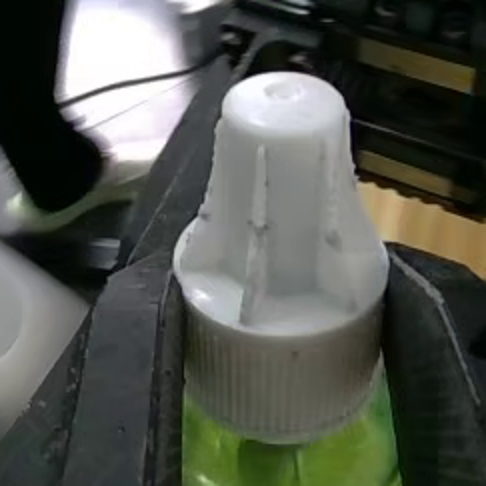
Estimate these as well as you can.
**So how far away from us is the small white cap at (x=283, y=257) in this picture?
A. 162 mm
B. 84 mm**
B.

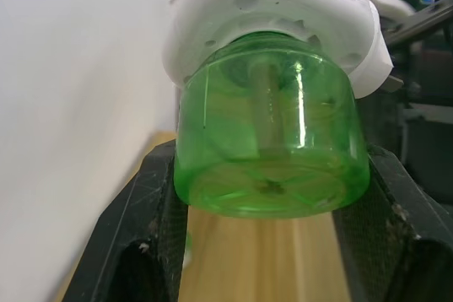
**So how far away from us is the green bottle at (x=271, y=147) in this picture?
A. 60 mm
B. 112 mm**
A.

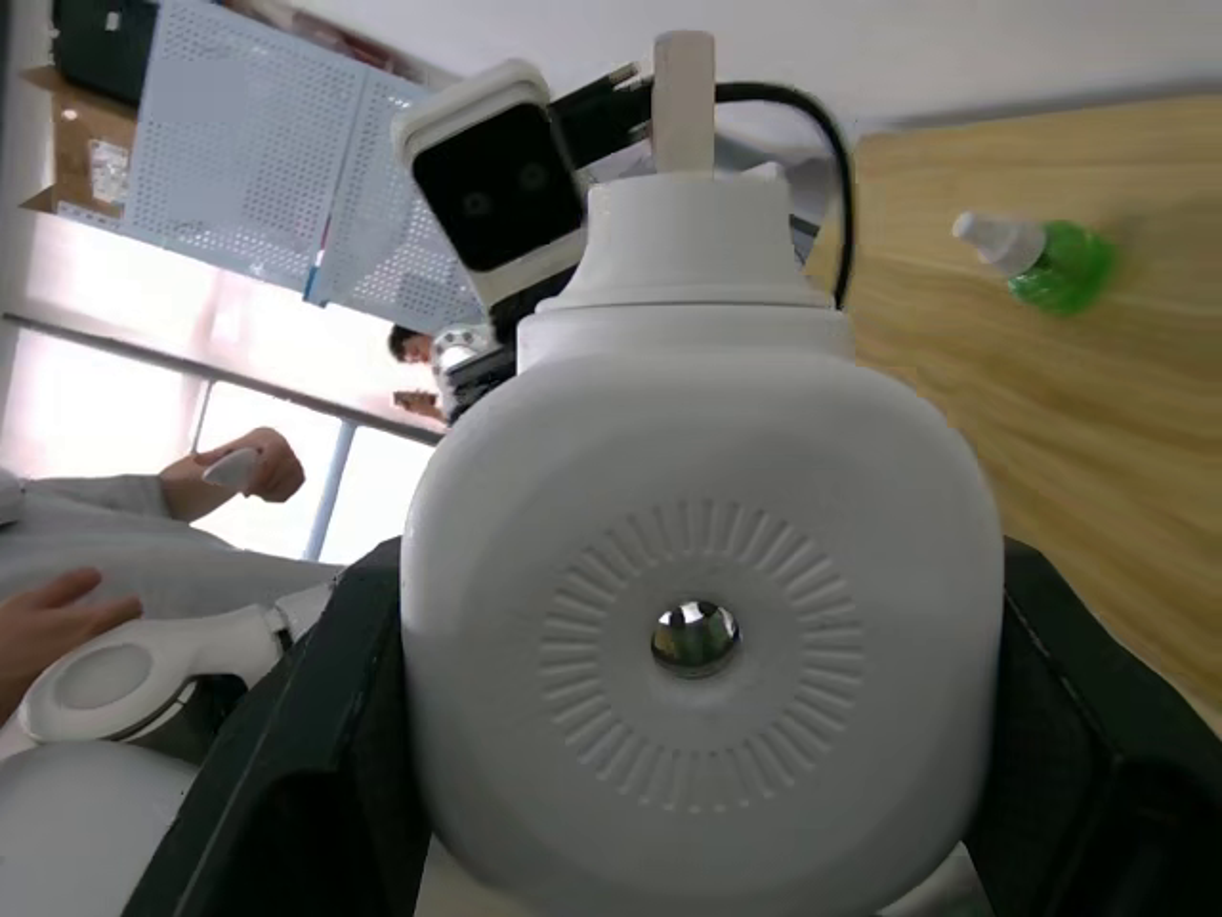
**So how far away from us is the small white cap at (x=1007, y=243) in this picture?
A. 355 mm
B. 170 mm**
A.

